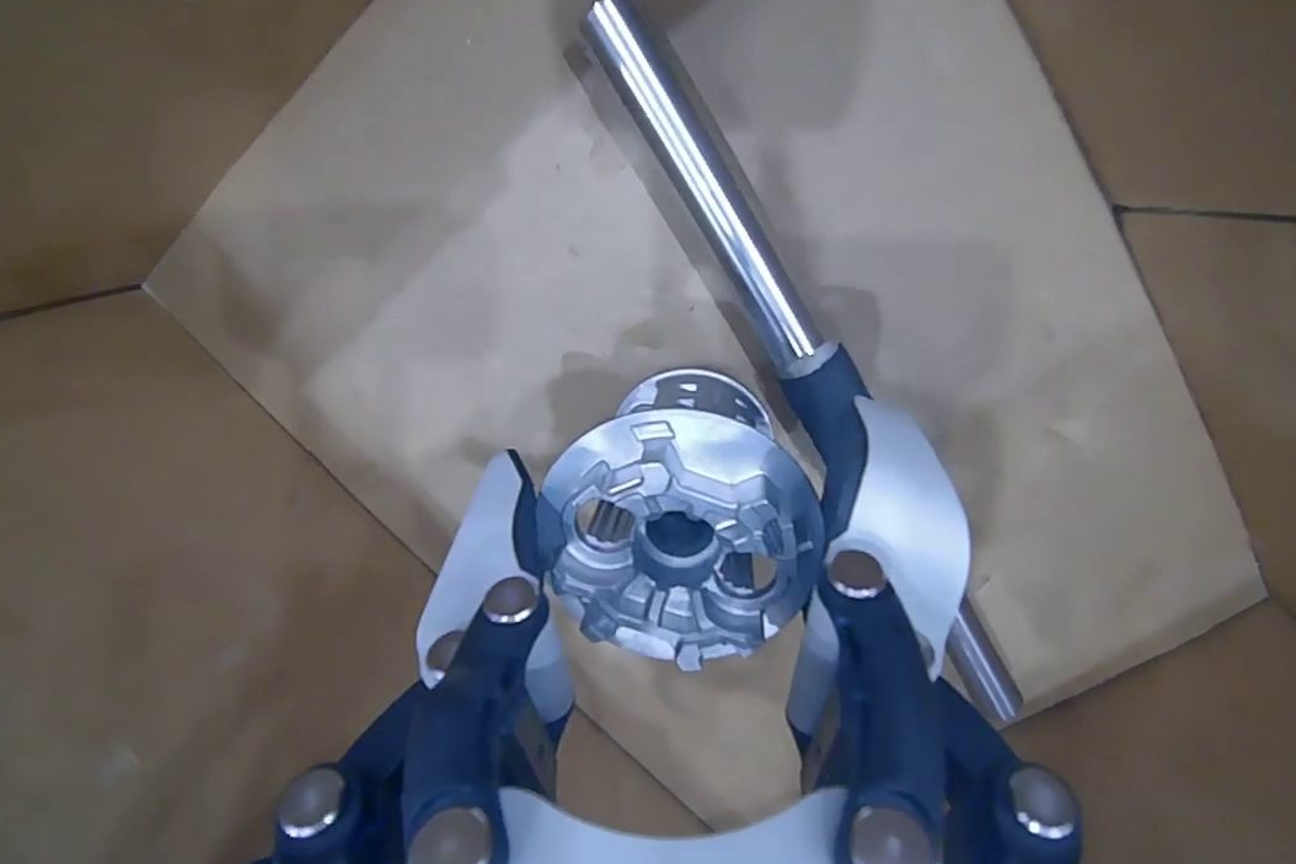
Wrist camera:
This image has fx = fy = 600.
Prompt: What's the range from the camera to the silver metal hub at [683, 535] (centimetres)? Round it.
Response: approximately 12 cm

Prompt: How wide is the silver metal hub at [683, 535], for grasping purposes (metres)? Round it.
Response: approximately 0.05 m

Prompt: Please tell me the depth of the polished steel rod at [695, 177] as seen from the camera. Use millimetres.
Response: approximately 131 mm

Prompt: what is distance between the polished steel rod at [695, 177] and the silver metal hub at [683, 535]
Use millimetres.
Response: approximately 79 mm

